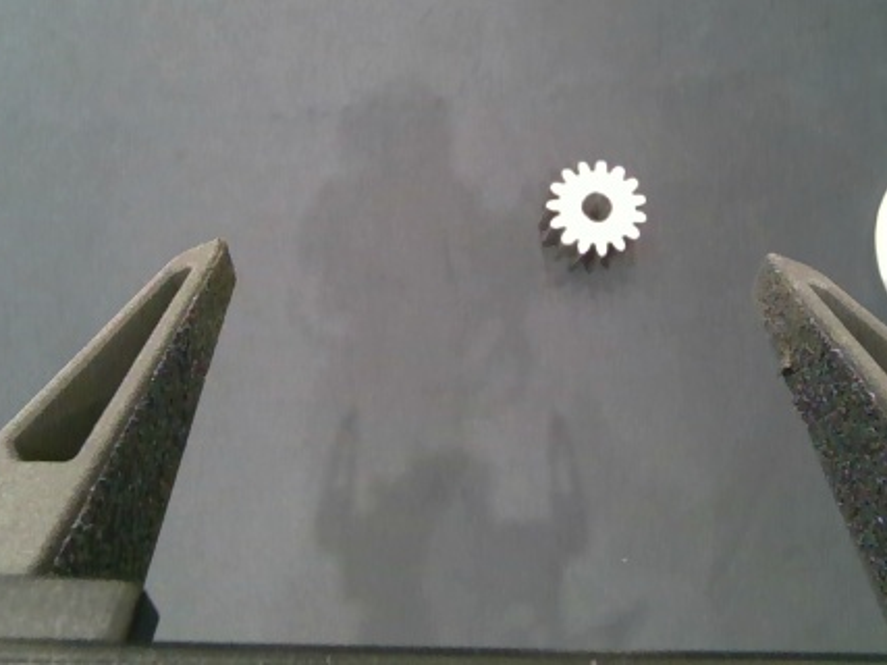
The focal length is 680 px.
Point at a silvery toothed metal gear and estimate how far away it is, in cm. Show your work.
Position in the image: (593, 219)
Edges: (562, 250), (626, 173)
Size in the image = √((626 - 562)² + (250 - 173)²) = 100 px
Actual size ≈ 5.2 cm
Depth = focal length × actual size / size in the image = 680 × 5.2 / 100 = 35.4 cm
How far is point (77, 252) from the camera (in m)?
0.370
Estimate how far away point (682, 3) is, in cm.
39.9
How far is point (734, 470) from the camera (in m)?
0.344
